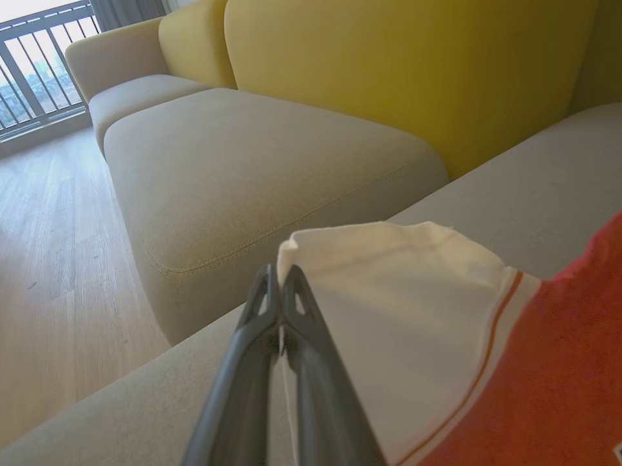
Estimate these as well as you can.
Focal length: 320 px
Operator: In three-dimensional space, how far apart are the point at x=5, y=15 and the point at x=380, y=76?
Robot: 354.7 cm
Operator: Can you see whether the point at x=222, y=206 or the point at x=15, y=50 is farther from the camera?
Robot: the point at x=15, y=50
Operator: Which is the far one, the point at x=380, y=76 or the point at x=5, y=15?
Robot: the point at x=5, y=15
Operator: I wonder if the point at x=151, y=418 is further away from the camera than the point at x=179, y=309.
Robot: no
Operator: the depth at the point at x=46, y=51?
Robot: 262.1 cm
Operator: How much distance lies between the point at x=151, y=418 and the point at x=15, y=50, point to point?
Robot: 380.3 cm
